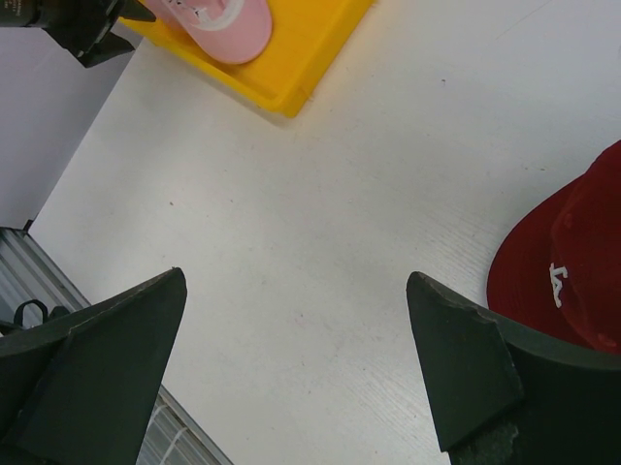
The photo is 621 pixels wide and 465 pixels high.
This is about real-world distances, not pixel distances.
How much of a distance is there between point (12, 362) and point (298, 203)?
43.6cm

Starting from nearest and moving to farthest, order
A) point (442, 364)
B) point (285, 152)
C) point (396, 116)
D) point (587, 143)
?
1. point (442, 364)
2. point (587, 143)
3. point (396, 116)
4. point (285, 152)

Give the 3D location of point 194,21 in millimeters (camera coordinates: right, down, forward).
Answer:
(-154, -287, 499)

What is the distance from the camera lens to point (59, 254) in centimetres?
64.6

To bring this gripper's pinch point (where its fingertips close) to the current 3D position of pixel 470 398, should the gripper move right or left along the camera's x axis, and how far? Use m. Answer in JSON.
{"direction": "right", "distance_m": 0.045}

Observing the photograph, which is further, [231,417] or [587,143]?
[231,417]

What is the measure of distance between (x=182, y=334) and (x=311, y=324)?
193 mm

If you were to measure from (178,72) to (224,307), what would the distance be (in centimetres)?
39.1

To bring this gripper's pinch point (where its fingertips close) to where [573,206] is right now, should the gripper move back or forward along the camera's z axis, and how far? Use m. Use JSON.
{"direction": "forward", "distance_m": 0.076}

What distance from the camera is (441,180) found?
0.433 meters

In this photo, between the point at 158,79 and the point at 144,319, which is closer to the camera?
the point at 144,319

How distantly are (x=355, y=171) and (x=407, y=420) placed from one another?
29.0 cm

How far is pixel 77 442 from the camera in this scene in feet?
0.271

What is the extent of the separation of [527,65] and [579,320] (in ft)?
1.045

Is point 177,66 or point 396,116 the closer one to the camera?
point 396,116

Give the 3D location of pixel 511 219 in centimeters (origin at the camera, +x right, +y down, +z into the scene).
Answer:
(21.2, -2.0, 39.9)

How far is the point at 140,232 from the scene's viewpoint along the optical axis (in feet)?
1.921

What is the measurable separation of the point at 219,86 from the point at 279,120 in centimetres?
12.7

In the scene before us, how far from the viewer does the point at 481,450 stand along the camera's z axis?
0.087 metres

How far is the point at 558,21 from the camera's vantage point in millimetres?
414

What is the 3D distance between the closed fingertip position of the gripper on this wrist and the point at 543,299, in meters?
0.248

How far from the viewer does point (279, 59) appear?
53.9cm

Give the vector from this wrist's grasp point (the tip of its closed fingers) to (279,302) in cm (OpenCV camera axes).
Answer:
(-3.3, 6.5, 33.1)

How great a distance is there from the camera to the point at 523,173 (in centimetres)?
40.2

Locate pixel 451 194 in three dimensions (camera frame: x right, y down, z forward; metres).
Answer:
(0.158, -0.049, 0.426)

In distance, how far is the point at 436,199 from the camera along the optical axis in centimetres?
43.1

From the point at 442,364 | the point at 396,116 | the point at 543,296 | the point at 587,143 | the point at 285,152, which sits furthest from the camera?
the point at 285,152
